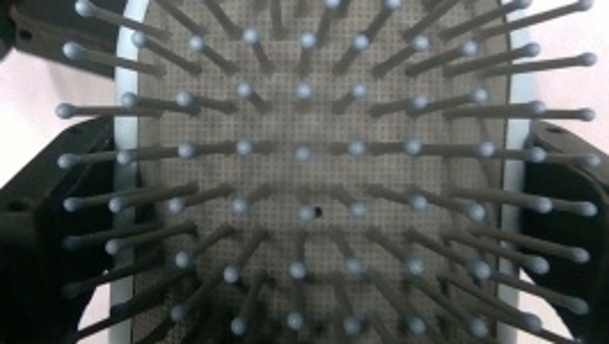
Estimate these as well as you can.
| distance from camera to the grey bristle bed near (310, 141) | 8.7 centimeters |
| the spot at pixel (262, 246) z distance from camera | 8.8 centimeters |
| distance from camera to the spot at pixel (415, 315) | 8.0 centimeters |
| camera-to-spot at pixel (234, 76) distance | 8.5 centimeters |
